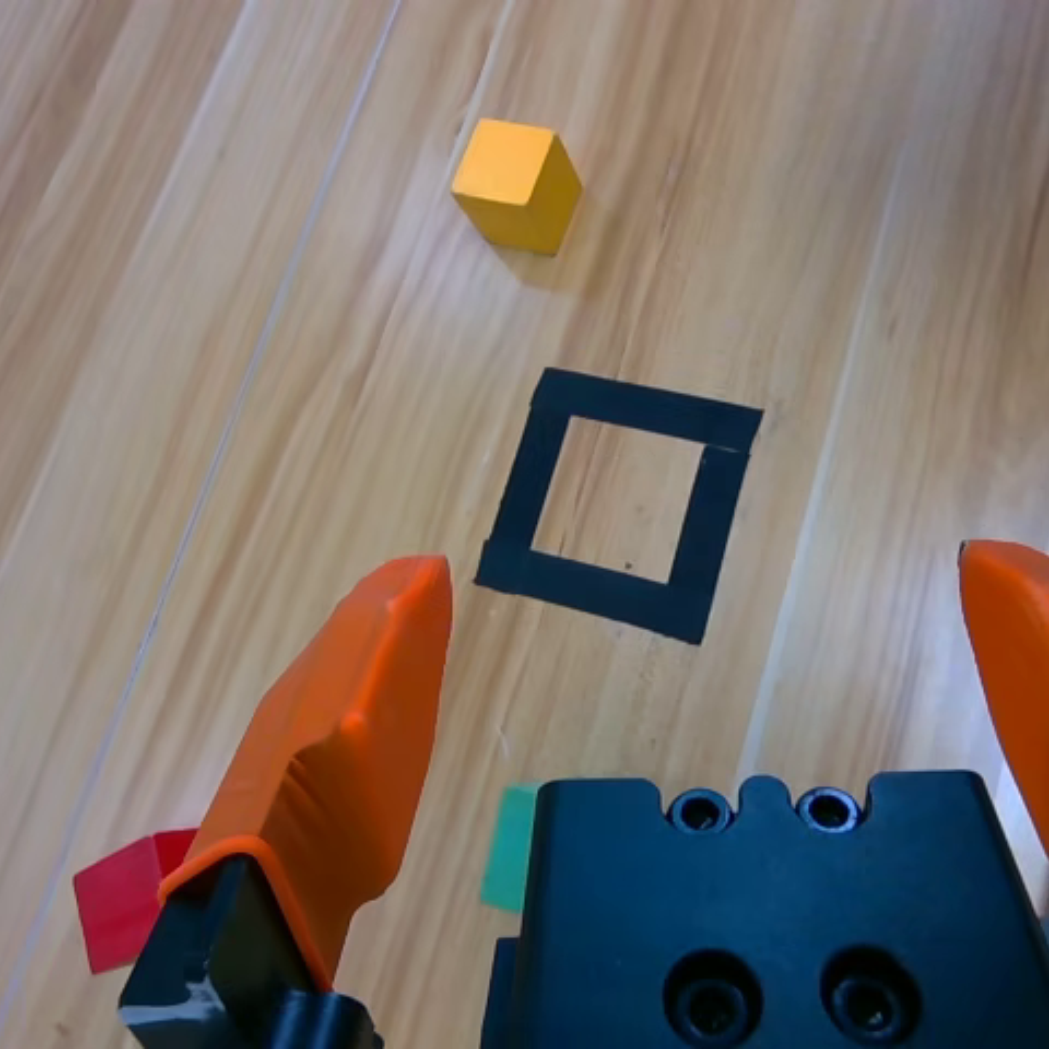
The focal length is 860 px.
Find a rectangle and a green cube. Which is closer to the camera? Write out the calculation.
Rectangle: pixel (652, 407), depth: about 37.4 cm
Green cube: pixel (508, 849), depth: about 30.1 cm
Depths: 30.1 < 37.4
Answer: green cube
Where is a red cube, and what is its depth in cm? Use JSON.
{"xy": [130, 897], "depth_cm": 33.1}
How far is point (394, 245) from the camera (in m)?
0.426
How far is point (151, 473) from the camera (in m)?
0.428
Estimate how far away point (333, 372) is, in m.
0.416
